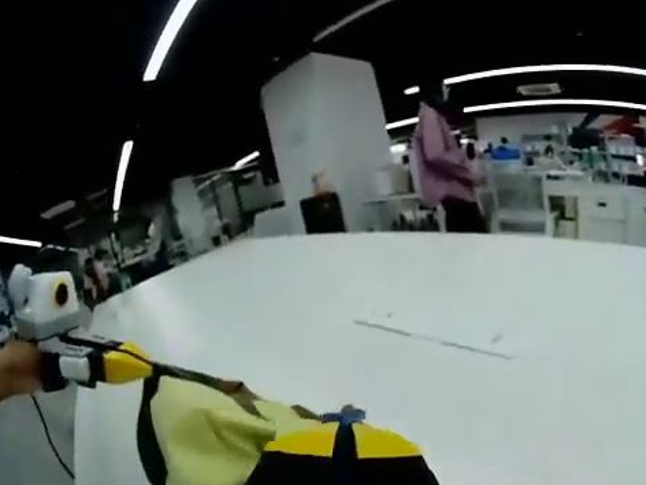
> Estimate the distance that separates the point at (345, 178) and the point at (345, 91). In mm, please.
roughly 1076 millimeters
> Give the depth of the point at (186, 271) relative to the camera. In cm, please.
Maybe 143.3 centimeters.
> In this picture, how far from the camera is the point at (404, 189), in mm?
Roughly 2582 millimeters from the viewpoint.
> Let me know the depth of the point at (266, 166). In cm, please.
367.2 centimeters from the camera.
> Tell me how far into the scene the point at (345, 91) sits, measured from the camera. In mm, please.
It's 2995 millimeters away.
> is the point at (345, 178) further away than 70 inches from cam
Yes.
